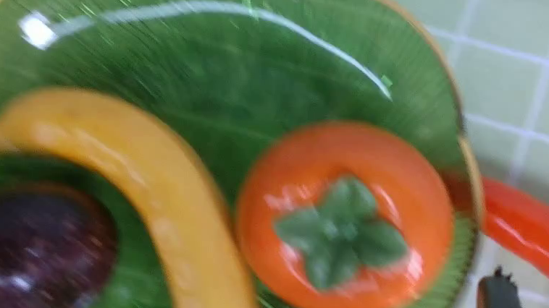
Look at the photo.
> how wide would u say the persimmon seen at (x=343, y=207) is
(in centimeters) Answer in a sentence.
The physical width of the persimmon seen at (x=343, y=207) comes out to 7.8 centimeters.
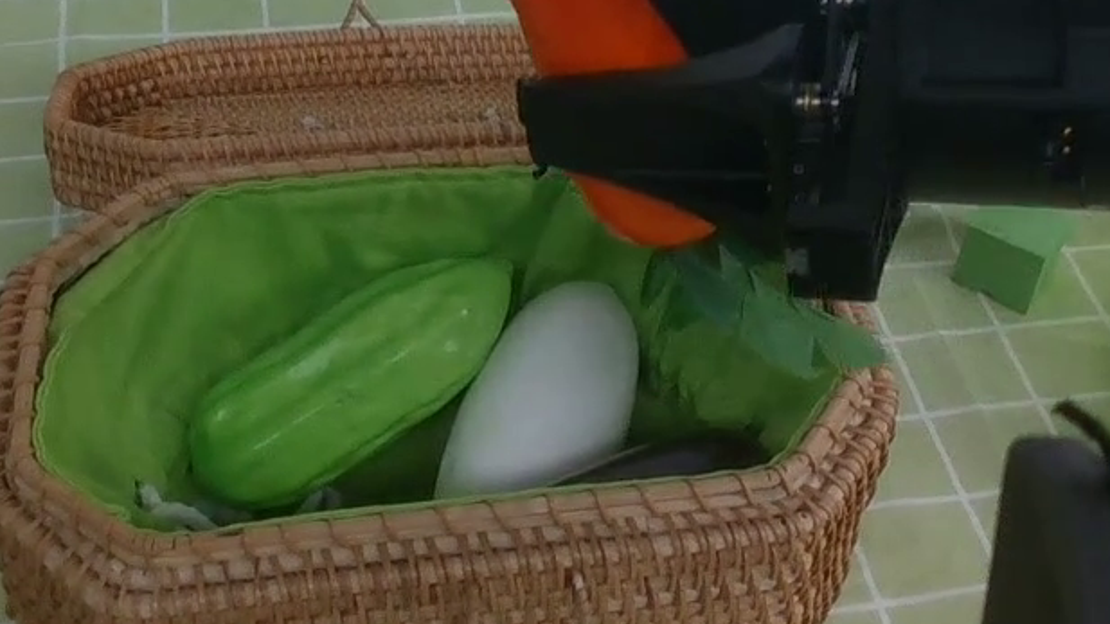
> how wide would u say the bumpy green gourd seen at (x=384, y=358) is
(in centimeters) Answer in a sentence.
The physical width of the bumpy green gourd seen at (x=384, y=358) comes out to 4.7 centimeters.
